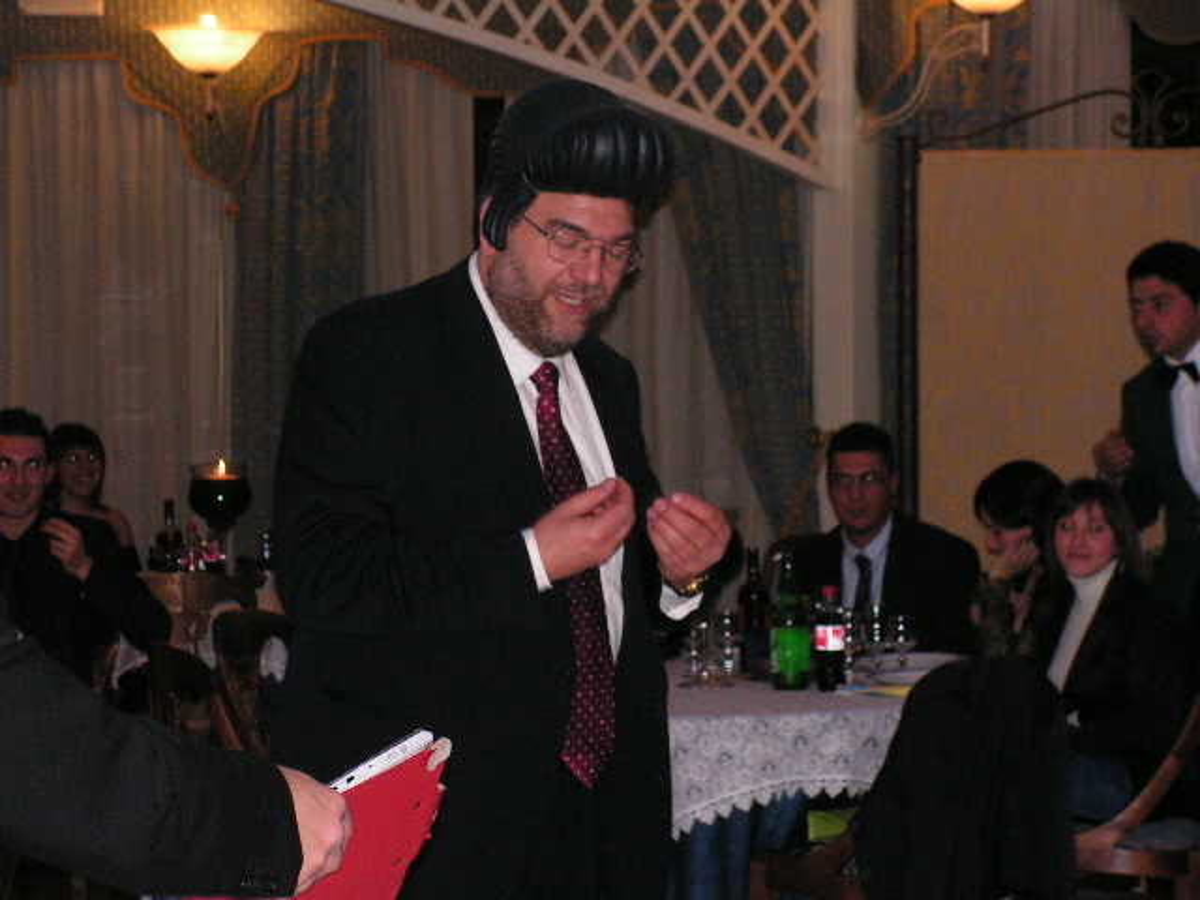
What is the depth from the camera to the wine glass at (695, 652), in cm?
819.6
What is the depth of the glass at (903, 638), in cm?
866.4
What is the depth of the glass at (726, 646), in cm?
819.5
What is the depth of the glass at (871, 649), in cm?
828.5
